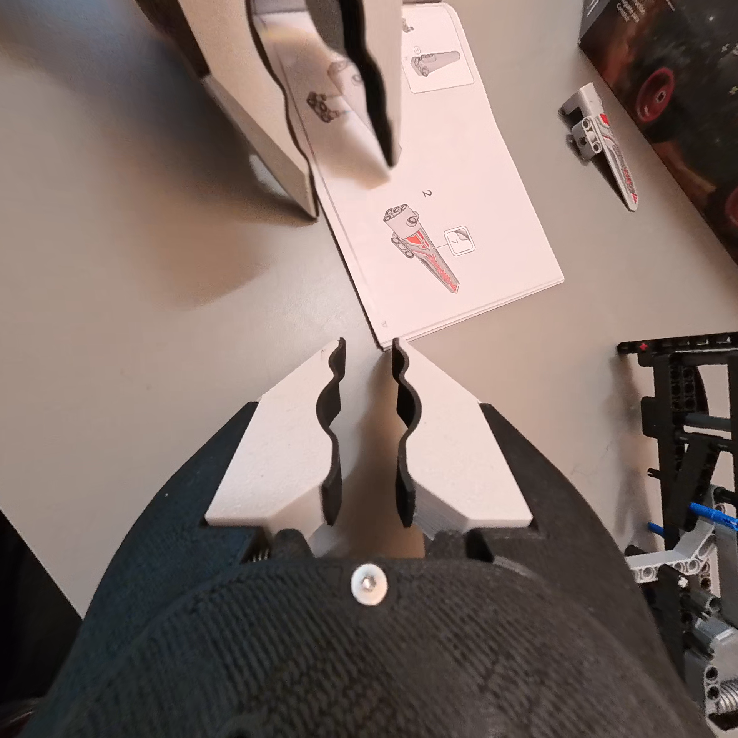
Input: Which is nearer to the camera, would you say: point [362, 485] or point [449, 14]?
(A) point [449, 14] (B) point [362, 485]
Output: (B) point [362, 485]
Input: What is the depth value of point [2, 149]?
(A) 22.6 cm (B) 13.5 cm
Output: (B) 13.5 cm
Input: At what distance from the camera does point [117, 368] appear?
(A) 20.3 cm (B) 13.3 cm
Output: (B) 13.3 cm
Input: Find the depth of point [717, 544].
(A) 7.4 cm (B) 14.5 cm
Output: (B) 14.5 cm
